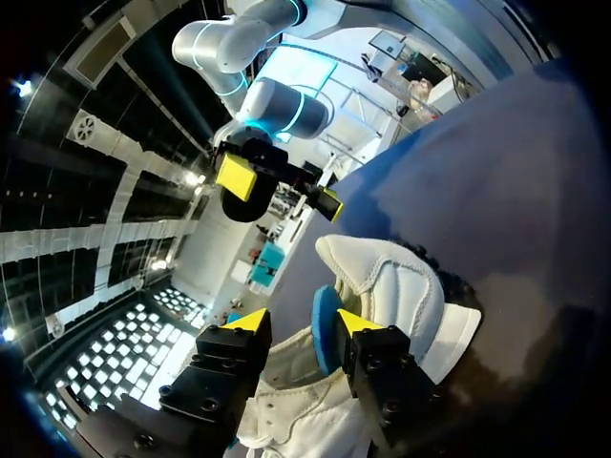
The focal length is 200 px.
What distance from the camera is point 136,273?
5482 mm

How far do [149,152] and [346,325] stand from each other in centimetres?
613.3

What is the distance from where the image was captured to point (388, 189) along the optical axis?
34.7cm

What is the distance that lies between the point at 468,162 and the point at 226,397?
11.00 inches

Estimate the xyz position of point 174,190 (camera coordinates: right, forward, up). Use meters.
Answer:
(-4.592, 5.968, 1.535)

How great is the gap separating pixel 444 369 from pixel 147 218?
7308 mm

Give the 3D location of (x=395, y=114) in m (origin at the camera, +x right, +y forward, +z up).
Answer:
(1.552, 2.737, 2.014)

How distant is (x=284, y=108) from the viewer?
341 millimetres

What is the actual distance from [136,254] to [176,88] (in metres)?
5.434

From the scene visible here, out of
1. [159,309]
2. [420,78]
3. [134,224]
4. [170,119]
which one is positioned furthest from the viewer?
[159,309]

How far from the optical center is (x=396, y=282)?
0.326 feet

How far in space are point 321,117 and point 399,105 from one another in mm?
3296

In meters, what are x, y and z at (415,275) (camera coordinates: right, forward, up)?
(0.065, 0.103, -0.024)

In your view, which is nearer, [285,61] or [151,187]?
[285,61]

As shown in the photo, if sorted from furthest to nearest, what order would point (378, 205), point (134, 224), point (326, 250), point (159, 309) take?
point (159, 309) → point (134, 224) → point (378, 205) → point (326, 250)

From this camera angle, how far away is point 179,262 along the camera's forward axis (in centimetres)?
689.6

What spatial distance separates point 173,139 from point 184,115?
81.9cm

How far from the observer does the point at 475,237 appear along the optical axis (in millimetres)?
127

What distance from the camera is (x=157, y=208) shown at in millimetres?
5454

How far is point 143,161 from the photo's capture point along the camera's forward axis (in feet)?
12.829

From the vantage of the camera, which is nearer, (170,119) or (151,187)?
(170,119)

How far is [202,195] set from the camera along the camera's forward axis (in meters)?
6.766

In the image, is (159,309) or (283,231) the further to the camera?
(159,309)
